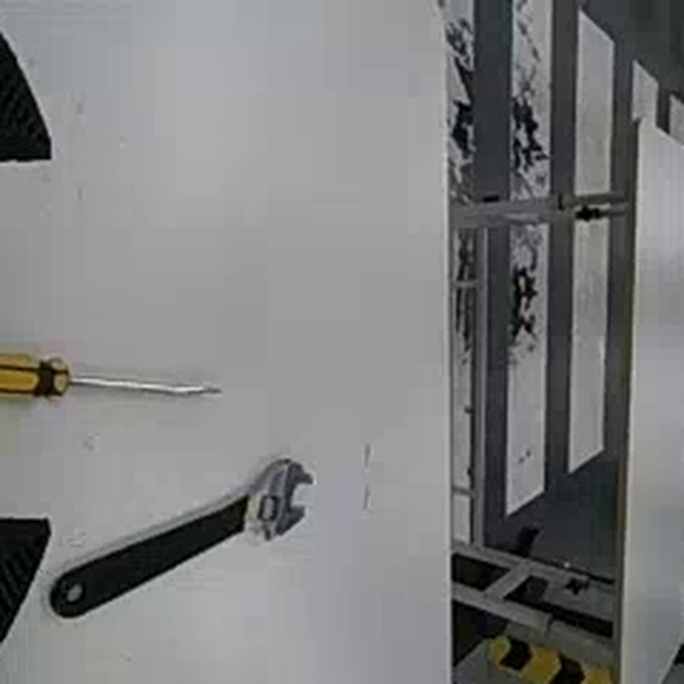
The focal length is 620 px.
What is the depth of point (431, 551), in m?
0.590
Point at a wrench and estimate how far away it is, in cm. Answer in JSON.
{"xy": [260, 511], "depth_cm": 40.6}
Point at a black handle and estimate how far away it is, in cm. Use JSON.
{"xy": [101, 579], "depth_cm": 32.4}
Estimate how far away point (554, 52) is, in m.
2.622
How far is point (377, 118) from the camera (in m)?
0.493
